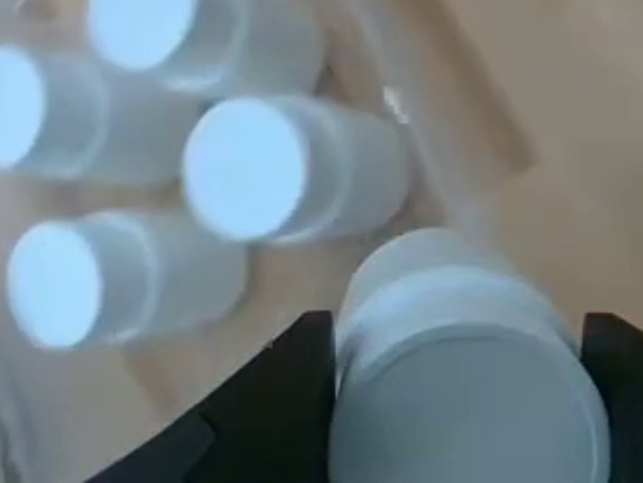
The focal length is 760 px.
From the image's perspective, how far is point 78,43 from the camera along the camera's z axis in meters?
0.306

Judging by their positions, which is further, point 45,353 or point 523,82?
point 45,353

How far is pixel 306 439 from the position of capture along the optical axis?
81 millimetres

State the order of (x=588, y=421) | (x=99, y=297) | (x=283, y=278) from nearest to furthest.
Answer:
(x=588, y=421) < (x=99, y=297) < (x=283, y=278)

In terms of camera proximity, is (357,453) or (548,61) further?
(548,61)

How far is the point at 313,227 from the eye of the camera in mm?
199

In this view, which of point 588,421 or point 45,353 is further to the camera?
point 45,353

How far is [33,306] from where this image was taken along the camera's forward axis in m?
0.217

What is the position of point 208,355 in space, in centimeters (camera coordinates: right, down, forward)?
(-4.1, 4.2, 28.5)

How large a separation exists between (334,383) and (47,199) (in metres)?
0.250

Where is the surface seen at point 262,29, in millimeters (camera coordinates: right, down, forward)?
(-17, -60, 215)

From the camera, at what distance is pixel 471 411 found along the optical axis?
0.092 m

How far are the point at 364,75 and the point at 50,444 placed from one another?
19.7 cm

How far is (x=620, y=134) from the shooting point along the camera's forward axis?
218 millimetres

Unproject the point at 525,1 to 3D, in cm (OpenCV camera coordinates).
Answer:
(6.4, -7.5, 22.8)

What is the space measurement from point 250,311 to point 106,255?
0.076 meters

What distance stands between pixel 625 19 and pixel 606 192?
0.170 feet

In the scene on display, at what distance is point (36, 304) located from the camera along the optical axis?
21.7 centimetres

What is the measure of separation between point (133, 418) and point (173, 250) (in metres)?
0.100

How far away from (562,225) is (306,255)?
89 millimetres

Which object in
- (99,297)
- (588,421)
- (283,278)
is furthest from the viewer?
(283,278)

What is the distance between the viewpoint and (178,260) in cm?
23.3

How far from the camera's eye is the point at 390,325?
9.7 cm
